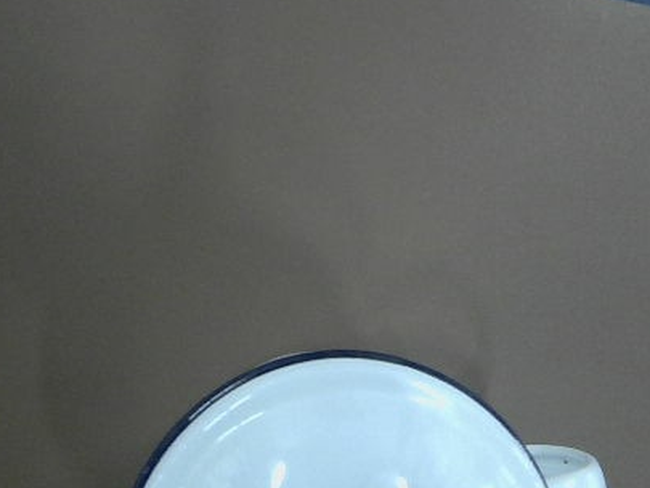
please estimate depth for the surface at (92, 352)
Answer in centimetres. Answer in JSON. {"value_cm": 28.0}
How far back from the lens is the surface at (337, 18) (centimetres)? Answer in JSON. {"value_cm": 29.7}
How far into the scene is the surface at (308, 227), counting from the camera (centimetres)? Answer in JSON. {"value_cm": 29.0}
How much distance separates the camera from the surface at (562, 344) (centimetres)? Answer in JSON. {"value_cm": 29.4}
